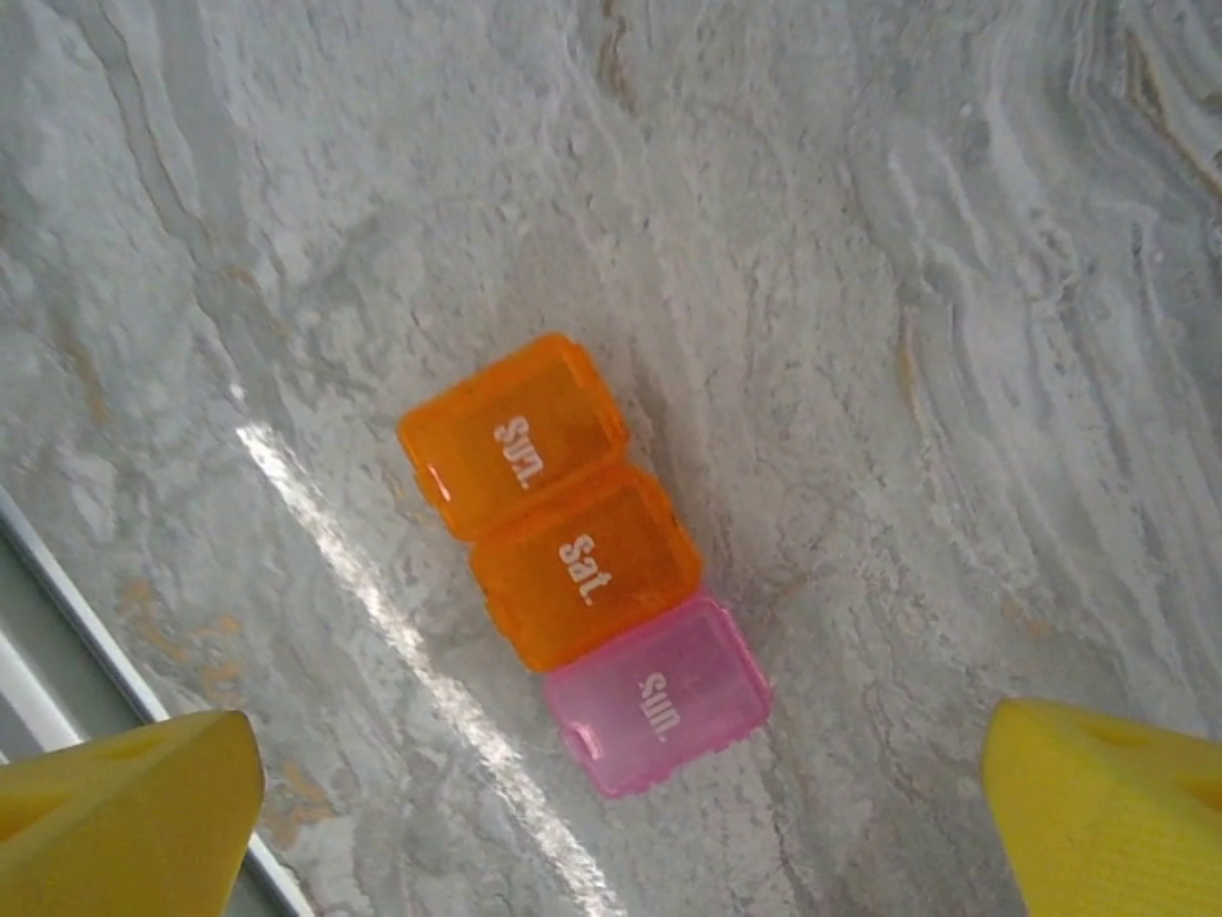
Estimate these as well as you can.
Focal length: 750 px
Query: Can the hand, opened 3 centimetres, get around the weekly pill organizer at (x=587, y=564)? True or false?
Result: False
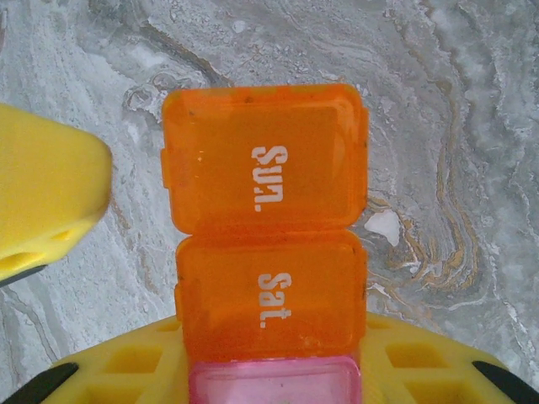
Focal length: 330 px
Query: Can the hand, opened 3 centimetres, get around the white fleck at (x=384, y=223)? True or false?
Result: True
